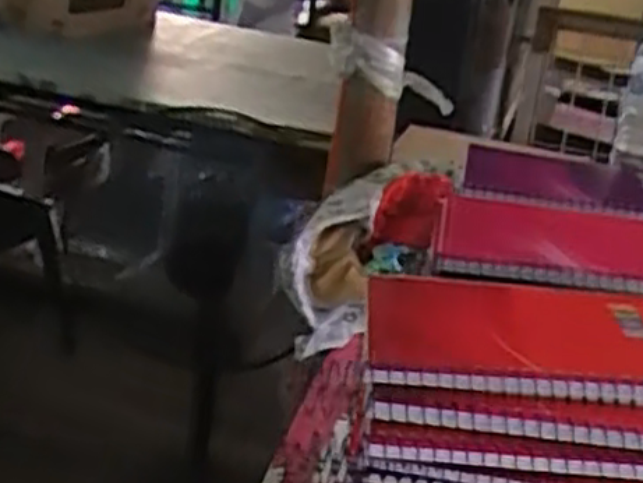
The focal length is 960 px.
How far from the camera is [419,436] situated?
0.369 metres

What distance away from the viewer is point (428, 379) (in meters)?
0.367

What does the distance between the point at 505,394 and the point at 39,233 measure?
2.141 m

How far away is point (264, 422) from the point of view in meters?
1.788

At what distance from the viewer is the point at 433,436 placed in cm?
36.7

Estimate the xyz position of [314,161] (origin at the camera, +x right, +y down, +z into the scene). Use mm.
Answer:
(-14, -165, 1979)

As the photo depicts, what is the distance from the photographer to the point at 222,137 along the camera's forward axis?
2.041m

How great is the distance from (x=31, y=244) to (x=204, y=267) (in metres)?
1.246

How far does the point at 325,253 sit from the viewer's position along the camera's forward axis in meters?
1.012

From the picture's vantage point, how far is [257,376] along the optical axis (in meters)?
1.686

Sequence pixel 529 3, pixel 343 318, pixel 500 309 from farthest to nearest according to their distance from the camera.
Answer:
pixel 529 3
pixel 343 318
pixel 500 309

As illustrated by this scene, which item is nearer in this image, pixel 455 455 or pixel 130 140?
pixel 455 455

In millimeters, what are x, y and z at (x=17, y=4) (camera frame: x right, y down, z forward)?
(-700, -544, 2258)

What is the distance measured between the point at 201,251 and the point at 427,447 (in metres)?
0.915

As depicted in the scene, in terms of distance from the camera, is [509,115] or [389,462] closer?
[389,462]

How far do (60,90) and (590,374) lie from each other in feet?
6.536

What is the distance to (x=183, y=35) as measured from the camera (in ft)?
8.272

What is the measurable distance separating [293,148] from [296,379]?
1.890 feet

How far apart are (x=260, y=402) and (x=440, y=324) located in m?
1.388

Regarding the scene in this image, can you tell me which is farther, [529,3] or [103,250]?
[103,250]

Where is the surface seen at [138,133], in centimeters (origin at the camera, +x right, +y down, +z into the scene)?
(-42.3, -25.0, 224.9)

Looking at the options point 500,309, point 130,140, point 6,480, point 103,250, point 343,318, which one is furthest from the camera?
point 103,250

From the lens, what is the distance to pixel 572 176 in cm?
57.1
